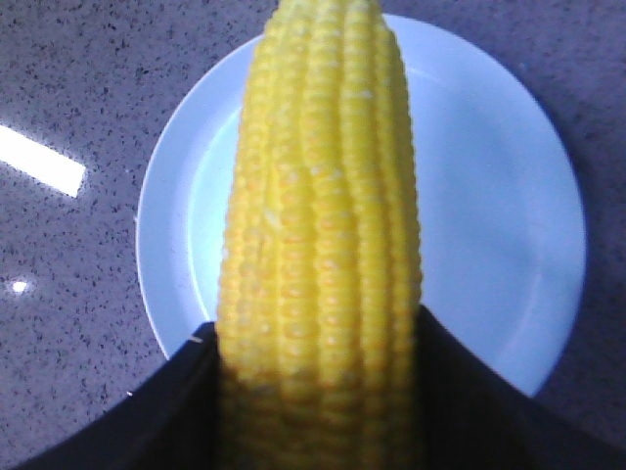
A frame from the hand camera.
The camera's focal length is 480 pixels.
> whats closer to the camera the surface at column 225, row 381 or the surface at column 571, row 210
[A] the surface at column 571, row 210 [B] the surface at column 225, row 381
[B] the surface at column 225, row 381
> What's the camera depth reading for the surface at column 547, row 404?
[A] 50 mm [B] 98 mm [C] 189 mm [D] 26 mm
[C] 189 mm
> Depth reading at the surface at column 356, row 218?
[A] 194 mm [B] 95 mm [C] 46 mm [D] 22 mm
[B] 95 mm
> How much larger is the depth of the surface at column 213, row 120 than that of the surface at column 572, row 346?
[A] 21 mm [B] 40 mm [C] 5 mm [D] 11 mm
[B] 40 mm
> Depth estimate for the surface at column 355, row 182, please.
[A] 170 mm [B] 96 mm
[B] 96 mm
